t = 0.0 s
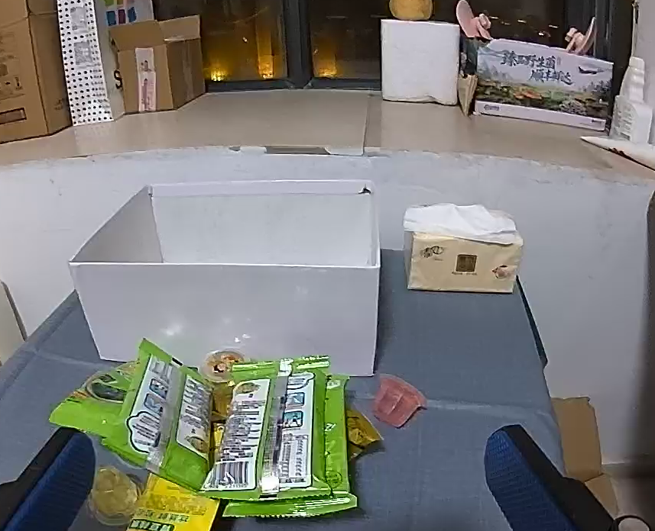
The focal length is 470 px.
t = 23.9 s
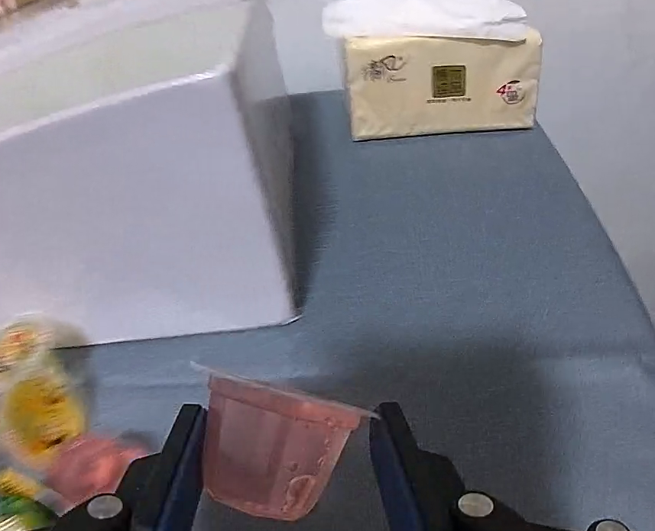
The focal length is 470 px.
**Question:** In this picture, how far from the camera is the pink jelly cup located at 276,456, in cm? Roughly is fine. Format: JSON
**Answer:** {"value_cm": 10}

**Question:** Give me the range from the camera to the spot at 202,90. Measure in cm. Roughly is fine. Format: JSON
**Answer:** {"value_cm": 13}

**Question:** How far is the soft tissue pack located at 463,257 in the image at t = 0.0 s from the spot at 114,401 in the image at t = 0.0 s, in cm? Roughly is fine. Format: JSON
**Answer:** {"value_cm": 40}

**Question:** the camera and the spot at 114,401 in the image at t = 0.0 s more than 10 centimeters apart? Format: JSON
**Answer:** {"value": true}

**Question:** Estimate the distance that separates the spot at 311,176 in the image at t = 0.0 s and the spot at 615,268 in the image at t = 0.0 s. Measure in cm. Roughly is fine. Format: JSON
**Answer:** {"value_cm": 51}

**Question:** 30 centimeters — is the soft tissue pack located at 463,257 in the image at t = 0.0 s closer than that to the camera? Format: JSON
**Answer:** {"value": false}

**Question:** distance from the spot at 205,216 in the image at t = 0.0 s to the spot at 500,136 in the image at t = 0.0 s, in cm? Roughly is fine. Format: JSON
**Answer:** {"value_cm": 50}

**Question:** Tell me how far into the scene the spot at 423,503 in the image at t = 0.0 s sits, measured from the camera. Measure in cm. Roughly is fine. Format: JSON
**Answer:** {"value_cm": 31}

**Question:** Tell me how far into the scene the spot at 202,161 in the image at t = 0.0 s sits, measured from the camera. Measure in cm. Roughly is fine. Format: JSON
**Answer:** {"value_cm": 67}

